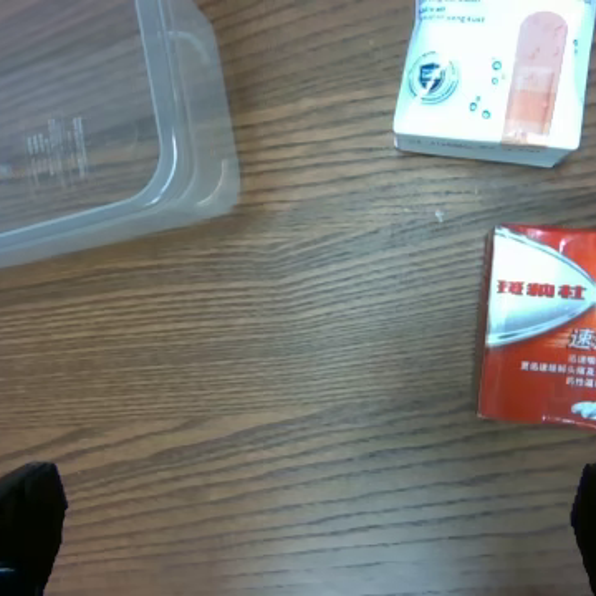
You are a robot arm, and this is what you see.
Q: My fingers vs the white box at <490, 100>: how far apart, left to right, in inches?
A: 3.0 in to the right
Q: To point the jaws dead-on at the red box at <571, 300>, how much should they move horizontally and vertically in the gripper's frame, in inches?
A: 4.4 in to the right, then 1.0 in down
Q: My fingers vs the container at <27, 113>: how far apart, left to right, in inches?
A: 6.8 in to the left
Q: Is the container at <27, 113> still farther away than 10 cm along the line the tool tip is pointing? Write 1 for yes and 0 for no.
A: 1
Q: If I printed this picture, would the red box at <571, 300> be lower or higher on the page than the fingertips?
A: higher
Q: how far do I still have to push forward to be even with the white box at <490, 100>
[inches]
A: 6.7 in
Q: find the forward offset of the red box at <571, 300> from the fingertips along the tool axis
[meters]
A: 0.136 m
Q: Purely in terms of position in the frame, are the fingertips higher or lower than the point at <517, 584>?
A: higher
